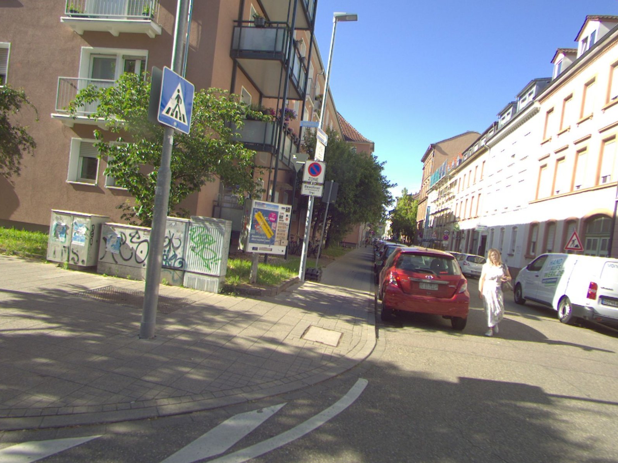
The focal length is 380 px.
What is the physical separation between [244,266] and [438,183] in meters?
49.5

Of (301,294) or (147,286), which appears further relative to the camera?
(301,294)

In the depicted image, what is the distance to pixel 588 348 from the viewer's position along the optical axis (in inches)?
292

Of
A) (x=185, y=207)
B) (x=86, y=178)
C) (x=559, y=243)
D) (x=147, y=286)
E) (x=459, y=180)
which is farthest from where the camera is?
(x=459, y=180)

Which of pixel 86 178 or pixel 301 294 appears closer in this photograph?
pixel 301 294

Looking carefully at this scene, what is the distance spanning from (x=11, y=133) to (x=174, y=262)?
722 cm

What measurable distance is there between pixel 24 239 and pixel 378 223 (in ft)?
58.8

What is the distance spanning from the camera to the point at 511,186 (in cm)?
2883

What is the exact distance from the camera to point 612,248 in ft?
51.4

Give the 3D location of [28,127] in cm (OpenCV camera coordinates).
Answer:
(-912, -325, 1240)

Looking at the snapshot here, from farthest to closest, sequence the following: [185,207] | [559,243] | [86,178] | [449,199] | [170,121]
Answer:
[449,199], [559,243], [86,178], [185,207], [170,121]

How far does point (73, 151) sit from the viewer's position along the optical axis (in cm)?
1221

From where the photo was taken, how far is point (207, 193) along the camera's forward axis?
39.0 feet

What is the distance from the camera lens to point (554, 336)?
813 centimetres

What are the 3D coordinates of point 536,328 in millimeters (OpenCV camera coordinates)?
(5228, 2158, 8770)

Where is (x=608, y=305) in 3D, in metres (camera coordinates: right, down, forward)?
(7.27, 1.74, 9.29)

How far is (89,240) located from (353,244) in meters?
40.0

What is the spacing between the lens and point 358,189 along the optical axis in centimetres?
1983

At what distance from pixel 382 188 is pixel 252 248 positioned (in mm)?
14524

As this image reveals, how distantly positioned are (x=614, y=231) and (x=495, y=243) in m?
15.4

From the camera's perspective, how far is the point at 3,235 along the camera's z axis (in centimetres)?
1056

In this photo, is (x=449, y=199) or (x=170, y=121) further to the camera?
(x=449, y=199)

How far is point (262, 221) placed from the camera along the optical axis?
7.64 m
